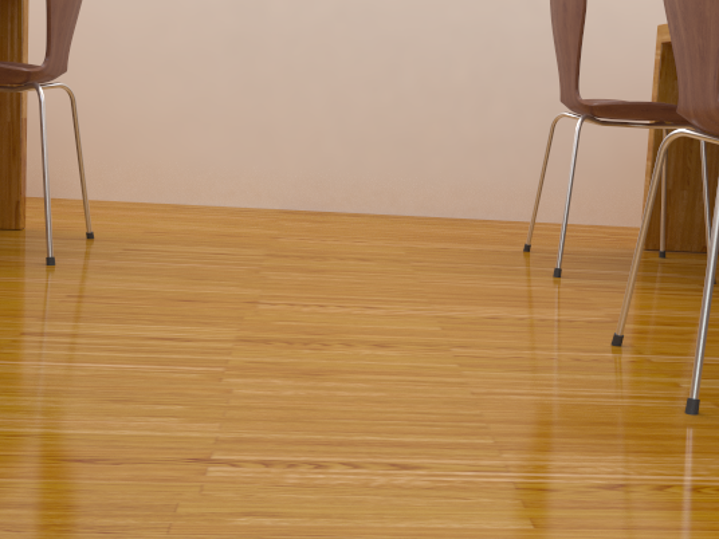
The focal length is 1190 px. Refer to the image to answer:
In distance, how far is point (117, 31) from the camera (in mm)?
3619

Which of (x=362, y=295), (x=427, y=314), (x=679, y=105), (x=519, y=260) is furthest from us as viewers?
(x=519, y=260)

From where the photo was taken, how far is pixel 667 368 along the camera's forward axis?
70.0 inches

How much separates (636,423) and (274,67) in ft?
7.88

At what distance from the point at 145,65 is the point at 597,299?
5.99 ft

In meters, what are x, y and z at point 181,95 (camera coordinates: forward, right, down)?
(3.65, -0.53, -0.52)

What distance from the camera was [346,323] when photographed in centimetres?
201

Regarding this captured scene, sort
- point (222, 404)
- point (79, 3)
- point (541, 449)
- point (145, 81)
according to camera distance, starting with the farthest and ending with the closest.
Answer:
point (145, 81) > point (79, 3) > point (222, 404) > point (541, 449)

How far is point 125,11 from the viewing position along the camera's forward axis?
3611 mm

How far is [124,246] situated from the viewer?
2771mm

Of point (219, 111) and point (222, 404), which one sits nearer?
point (222, 404)

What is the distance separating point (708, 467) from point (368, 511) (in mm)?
415

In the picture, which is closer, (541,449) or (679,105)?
(541,449)

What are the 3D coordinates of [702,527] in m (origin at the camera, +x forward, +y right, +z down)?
(1.11, 0.33, 0.25)

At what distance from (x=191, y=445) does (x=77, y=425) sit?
0.15 meters

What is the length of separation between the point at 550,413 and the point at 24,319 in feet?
2.89

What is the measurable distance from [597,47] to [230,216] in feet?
4.11

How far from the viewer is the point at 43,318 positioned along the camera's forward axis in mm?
1942

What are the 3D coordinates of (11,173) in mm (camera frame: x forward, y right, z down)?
(2916, -819, -228)

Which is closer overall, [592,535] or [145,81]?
[592,535]

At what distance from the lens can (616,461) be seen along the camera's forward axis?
131 centimetres

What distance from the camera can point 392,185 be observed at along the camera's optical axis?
3.71 m

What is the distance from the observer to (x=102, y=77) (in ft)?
11.9
